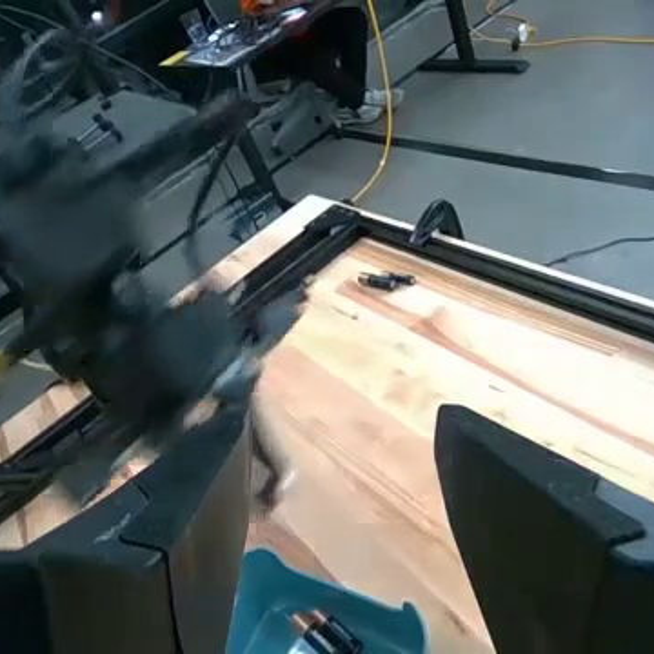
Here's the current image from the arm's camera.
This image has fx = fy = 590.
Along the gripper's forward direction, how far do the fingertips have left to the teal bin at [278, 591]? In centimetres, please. around 25.4 cm
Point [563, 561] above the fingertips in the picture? no
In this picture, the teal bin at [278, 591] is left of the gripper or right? left
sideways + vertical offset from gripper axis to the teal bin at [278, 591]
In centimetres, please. 2.6 cm left; 29.1 cm down
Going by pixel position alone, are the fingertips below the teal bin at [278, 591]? no
